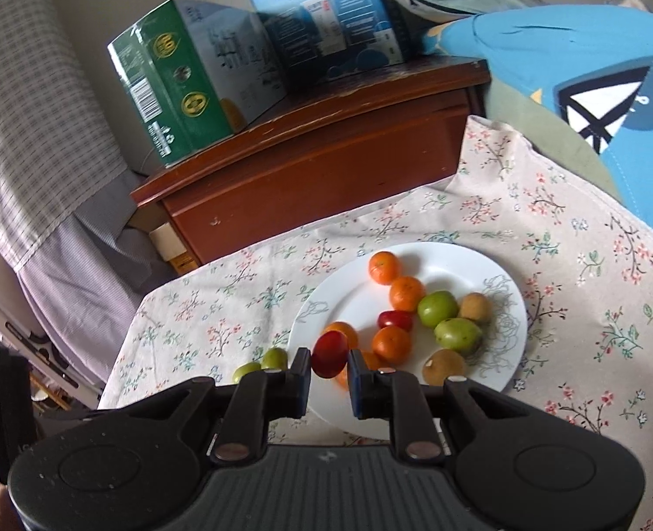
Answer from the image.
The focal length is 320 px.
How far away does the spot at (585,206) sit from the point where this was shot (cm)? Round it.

approx. 20 cm

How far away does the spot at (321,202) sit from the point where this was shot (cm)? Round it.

approx. 43 cm

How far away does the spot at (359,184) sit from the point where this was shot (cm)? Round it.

approx. 41 cm

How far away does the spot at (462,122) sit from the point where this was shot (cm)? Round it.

approx. 36 cm

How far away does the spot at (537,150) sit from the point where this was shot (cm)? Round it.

approx. 26 cm

